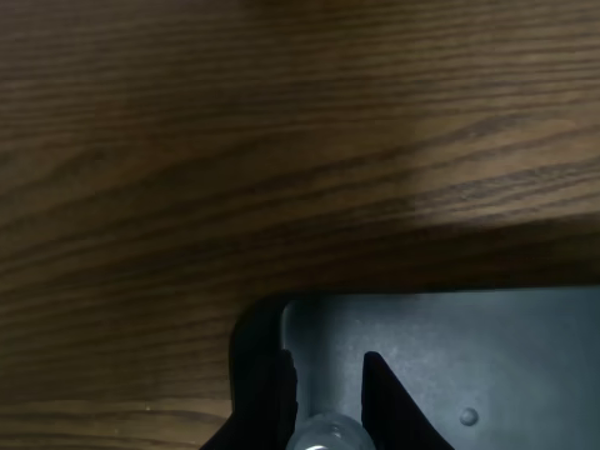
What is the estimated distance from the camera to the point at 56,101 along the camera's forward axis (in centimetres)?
20.5

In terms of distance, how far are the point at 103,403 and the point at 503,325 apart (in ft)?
0.630

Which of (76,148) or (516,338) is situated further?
(76,148)

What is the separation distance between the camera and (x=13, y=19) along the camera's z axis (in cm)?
20.8

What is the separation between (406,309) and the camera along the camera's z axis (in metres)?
0.177

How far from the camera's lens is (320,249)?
0.185m

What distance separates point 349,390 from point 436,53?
0.157 m

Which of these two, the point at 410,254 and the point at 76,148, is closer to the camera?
the point at 410,254

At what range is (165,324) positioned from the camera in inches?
7.73

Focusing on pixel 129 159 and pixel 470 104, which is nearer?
pixel 470 104

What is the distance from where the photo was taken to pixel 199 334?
0.638ft

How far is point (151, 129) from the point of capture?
0.647 ft

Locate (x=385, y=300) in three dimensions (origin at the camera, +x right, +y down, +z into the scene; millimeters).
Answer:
(38, 34, 178)

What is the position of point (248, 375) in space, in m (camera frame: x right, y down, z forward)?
(-0.023, 0.069, 0.186)

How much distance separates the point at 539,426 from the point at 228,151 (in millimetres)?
186

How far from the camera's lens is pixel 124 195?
0.199 m

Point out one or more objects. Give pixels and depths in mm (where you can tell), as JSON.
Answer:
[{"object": "tube", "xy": [325, 434]}, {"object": "tray", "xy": [499, 363], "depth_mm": 172}]

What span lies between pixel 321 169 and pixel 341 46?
0.057m
